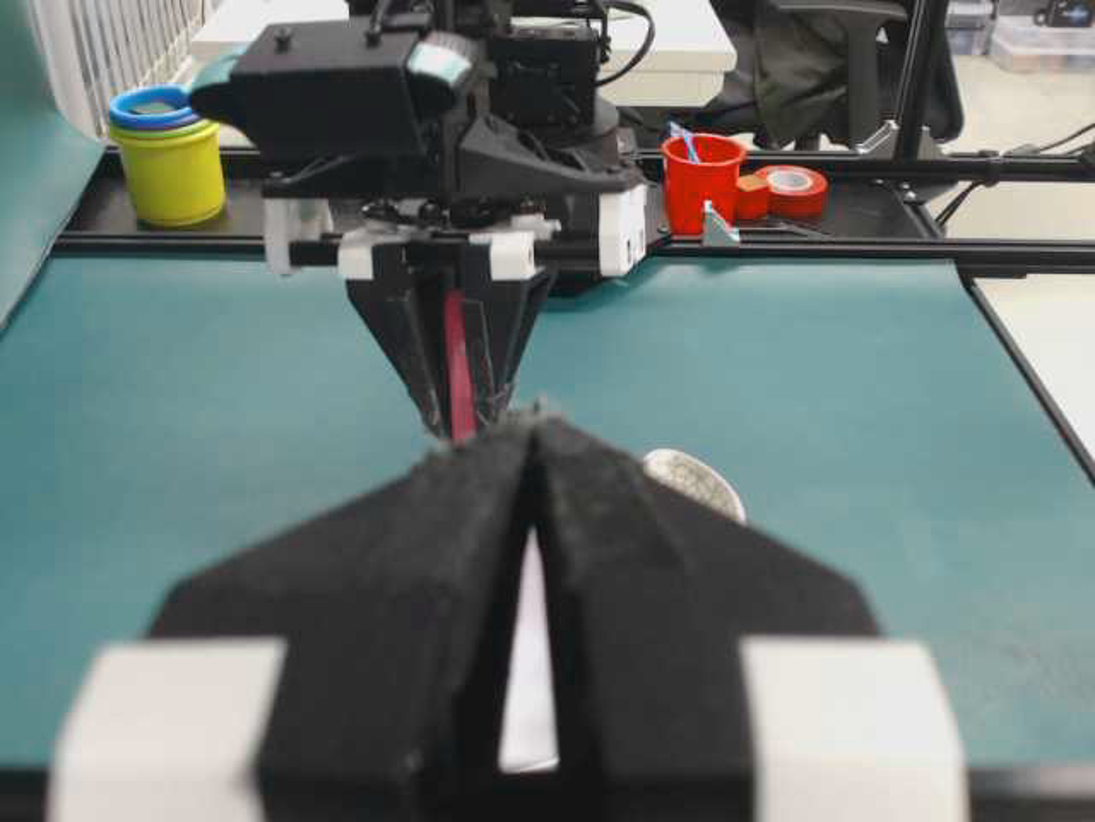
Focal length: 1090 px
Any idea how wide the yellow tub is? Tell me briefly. 70 millimetres or so.
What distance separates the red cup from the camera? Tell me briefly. The depth is 815 millimetres.
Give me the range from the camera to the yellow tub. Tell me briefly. Somewhere near 797 millimetres.
